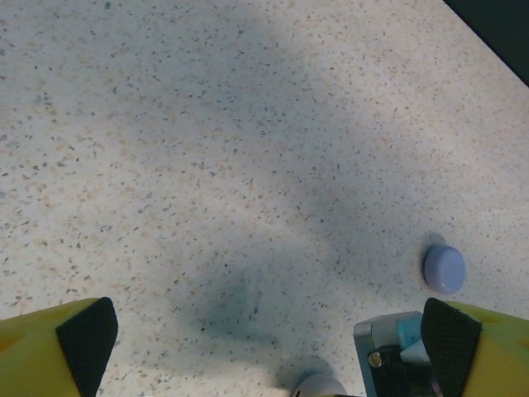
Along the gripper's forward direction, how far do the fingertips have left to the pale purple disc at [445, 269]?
7.3 in

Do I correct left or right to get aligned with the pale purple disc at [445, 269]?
right

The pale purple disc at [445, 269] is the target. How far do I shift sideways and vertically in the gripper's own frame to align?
right 6.9 in / down 5.3 in

